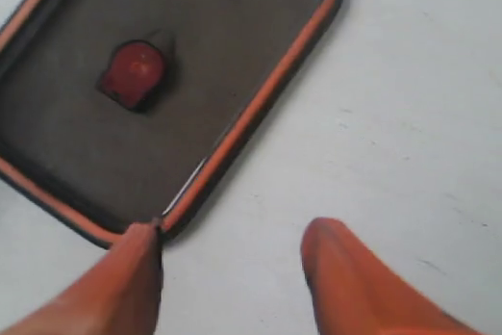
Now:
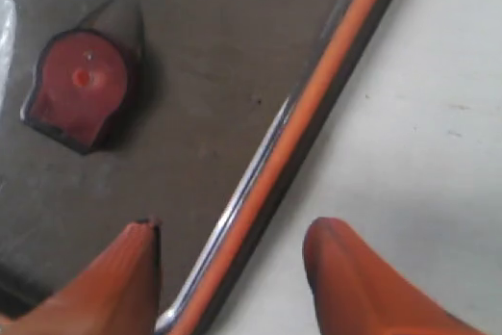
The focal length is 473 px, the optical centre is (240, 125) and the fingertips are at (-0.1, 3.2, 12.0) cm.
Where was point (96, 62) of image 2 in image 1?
[146, 60]
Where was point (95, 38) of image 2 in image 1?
[149, 47]
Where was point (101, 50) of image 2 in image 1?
[151, 54]
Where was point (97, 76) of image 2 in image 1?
[145, 68]
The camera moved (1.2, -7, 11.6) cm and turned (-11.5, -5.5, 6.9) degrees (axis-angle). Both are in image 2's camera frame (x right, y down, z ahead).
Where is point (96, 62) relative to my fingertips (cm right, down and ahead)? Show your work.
In image 1: (146, 60)
Lens distortion: small
Corrected for the turn = (146, 60) rotated by (11.5, 5.5, -6.9) degrees = (176, -29)
Disparity in y = -29 - 62 = -91 px
Pixels from centre = -29 - 125 = -154 px
Depth = (focal length * move down - pixels from centre * move ahead) / disparity = (473 * (-7) - (-154) * 11.6) / (-91) = (-3311 - (-1786.4)) / (-91) = -1524.6 / (-91) = 16.8 cm
Right of the camera = (x - centre x) * depth / focal length = (96 - 240) * 16.8 / 473 = -5.1 cm
Down from the camera = (y - centre y) * depth / focal length = (62 - 125) * 16.8 / 473 = -2.2 cm
From the fingertips = (right, down, depth) - fingertips = (-5.1, -2.2, 16.8) - (-0.1, 3.2, 12.0) = (-5.0, -5.4, 4.8) cm
If I closed now, would that point be between the fingertips? no
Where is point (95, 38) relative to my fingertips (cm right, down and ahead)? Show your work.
In image 1: (149, 47)
Lens distortion: small
Corrected for the turn = (149, 47) rotated by (11.5, 5.5, -6.9) degrees = (177, -44)
Disparity in x = 177 - 95 = 82 px
Pixels from centre = 177 - 240 = -63 px
Depth = (focal length * move right - pixels from centre * move ahead) / disparity = (473 * 1.2 - (-63) * 11.6) / 82 = (567.6 - (-730.8)) / 82 = 1298.4 / 82 = 15.8 cm
Right of the camera = (x - centre x) * depth / focal length = (95 - 240) * 15.8 / 473 = -4.8 cm
Down from the camera = (y - centre y) * depth / focal length = (38 - 125) * 15.8 / 473 = -2.9 cm
From the fingertips = (right, down, depth) - fingertips = (-4.8, -2.9, 15.8) - (-0.1, 3.2, 12.0) = (-4.7, -6.1, 3.8) cm
If I closed now, would that point be between the fingertips? no
